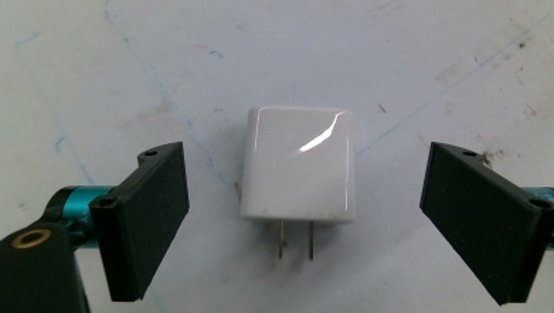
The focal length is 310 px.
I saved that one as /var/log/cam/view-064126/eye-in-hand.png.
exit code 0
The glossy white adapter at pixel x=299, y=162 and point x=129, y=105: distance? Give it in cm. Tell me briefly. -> Around 10.0 cm, point to point.
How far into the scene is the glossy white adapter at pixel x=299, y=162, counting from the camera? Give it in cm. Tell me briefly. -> 12.8 cm or so.
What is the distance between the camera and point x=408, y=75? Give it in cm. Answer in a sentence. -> I'd say 17.1 cm.
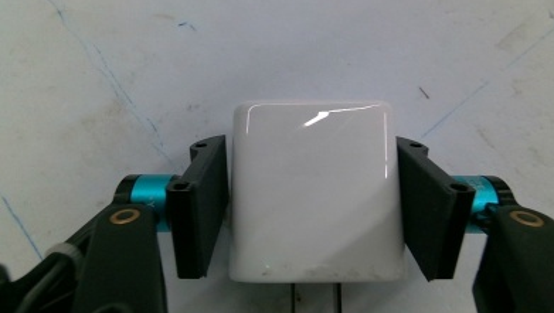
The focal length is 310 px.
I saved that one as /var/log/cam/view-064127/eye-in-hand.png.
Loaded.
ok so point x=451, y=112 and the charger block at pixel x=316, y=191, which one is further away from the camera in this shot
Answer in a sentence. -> I'd go with point x=451, y=112.
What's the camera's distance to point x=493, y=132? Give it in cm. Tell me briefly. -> Maybe 11.2 cm.
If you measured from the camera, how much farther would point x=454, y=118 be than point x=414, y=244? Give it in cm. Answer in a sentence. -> My estimate is 3.6 cm.
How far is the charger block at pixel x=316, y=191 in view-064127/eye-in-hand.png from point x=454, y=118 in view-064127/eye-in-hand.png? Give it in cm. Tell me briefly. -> Approximately 7.0 cm.
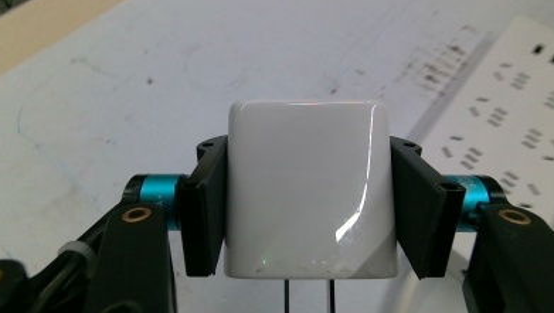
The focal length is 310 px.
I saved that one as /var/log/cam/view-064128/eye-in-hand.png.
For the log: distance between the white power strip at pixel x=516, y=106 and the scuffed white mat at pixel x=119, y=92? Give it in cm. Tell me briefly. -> Roughly 29.7 cm.
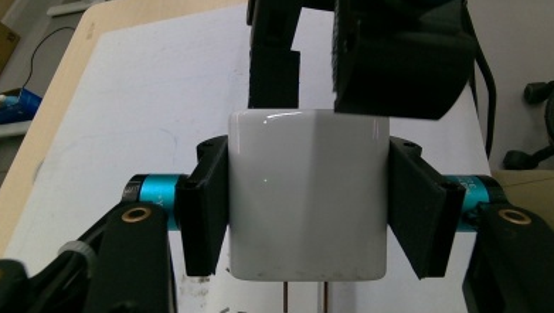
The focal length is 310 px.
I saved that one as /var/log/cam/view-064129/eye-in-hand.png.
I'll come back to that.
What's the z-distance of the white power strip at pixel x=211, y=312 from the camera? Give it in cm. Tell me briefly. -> Roughly 23.5 cm from the viewpoint.
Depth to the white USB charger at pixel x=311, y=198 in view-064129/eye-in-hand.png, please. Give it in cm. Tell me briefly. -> Roughly 8.6 cm.
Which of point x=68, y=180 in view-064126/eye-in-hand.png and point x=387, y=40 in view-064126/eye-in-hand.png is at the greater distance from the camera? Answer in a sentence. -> I think point x=387, y=40 in view-064126/eye-in-hand.png.
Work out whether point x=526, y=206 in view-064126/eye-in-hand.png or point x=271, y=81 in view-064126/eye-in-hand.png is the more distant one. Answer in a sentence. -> Point x=271, y=81 in view-064126/eye-in-hand.png, it's more distant.
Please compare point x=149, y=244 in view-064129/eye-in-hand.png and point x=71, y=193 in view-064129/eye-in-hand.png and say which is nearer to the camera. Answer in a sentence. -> Pretty sure it's point x=149, y=244 in view-064129/eye-in-hand.png.
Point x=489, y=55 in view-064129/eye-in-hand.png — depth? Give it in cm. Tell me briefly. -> Looks like 100.4 cm.
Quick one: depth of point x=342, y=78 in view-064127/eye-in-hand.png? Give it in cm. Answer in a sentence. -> The camera is 11.7 cm from point x=342, y=78 in view-064127/eye-in-hand.png.
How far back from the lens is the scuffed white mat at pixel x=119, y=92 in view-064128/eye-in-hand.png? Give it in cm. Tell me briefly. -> About 24.4 cm from the camera.
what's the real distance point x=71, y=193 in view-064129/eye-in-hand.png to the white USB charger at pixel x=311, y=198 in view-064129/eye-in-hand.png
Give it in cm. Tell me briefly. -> Estimated: 38.2 cm.
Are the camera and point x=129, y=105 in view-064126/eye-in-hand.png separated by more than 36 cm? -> no
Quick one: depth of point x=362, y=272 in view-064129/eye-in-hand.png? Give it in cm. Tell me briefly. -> Roughly 8.9 cm from the viewpoint.
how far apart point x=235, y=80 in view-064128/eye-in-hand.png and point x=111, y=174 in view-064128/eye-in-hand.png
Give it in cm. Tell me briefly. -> Close to 11.8 cm.
